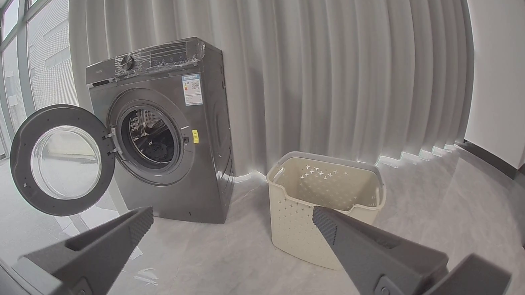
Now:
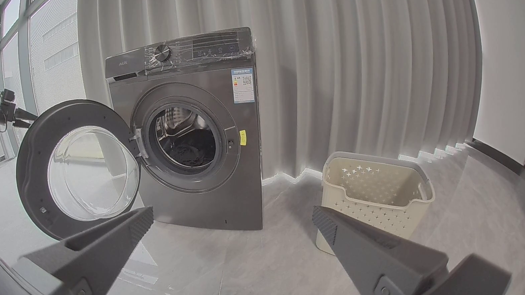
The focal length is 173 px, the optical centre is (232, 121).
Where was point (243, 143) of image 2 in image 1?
[196, 142]
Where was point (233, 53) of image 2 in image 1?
[182, 61]
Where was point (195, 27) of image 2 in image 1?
[171, 33]
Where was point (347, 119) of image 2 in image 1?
[319, 119]
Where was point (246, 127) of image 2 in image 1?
[197, 127]
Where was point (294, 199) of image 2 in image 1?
[262, 196]
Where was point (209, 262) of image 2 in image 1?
[171, 250]
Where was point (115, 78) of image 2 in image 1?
[94, 84]
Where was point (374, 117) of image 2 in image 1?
[348, 117]
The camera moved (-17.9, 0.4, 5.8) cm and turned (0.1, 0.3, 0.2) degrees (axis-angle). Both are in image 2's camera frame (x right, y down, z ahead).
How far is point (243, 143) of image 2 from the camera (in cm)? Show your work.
In image 1: (196, 142)
Lens distortion: small
Without the rotation = (196, 142) rotated by (-0.1, -0.3, -0.2) degrees = (195, 142)
Shift in x = 195 − 243 = -48 px
Pixels from centre = 195 − 232 = -37 px
Depth = (focal length × move right − pixels from centre × move ahead) ÷ shift = (173 × (-17.9) − (-37) × 5.8) ÷ (-48) = (-3096.7 − (-214.6)) ÷ (-48) = -2882.1 ÷ (-48) = 60.0 cm
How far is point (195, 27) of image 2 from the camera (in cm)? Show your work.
In image 1: (171, 33)
Lens distortion: too large to triangulate
Estimated depth ≈ 94.3 cm
